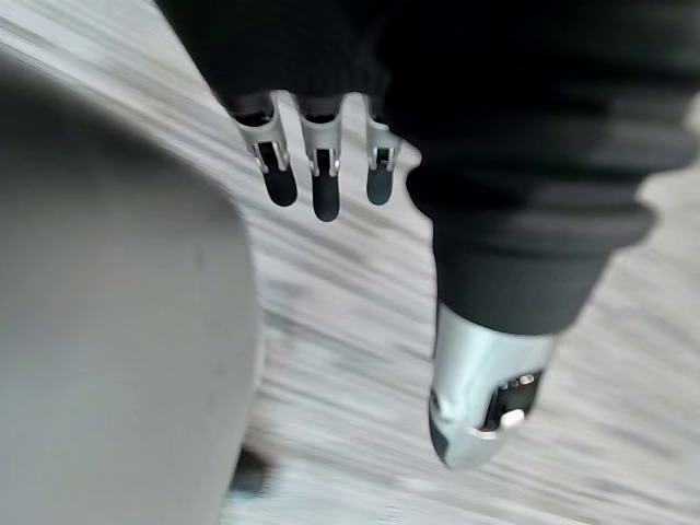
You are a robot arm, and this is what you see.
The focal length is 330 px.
<question>the surface at column 341, row 305 further than 0.31 meters from cam
Options: No | Yes</question>
<answer>Yes</answer>
<question>Tell me the distance from the viewpoint to the surface at column 424, row 289.
Options: 1.13 meters | 1.96 meters | 3.40 meters | 0.65 meters</question>
<answer>0.65 meters</answer>
<question>What's the depth to the surface at column 119, row 210?
Options: 0.10 meters | 0.06 meters</question>
<answer>0.10 meters</answer>
<question>Am I right that the surface at column 375, row 171 is closer to the camera than the surface at column 125, row 451, or not?
Options: Yes | No</question>
<answer>No</answer>
<question>Which object lies further away from the lens, the surface at column 223, row 20 or the surface at column 175, row 493?
Options: the surface at column 175, row 493 | the surface at column 223, row 20</question>
<answer>the surface at column 175, row 493</answer>
<question>Measure the surface at column 375, row 171 to the surface at column 341, row 305, straight line.
Options: 2.04 meters | 1.22 meters | 0.44 meters | 0.73 meters</question>
<answer>0.44 meters</answer>
